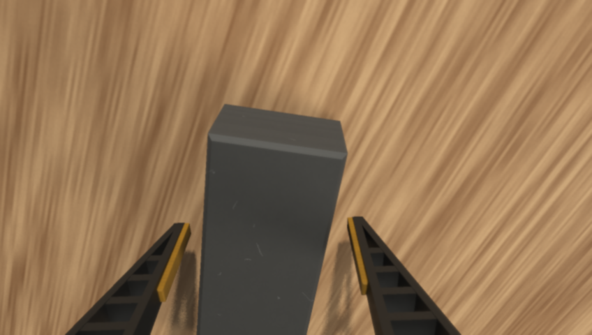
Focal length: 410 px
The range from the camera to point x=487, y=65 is 11.2 cm.
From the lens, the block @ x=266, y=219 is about 10.5 cm away.
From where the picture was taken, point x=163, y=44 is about 11.1 cm away.
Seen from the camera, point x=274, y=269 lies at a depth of 11.3 cm.
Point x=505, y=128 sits 12.0 cm from the camera.
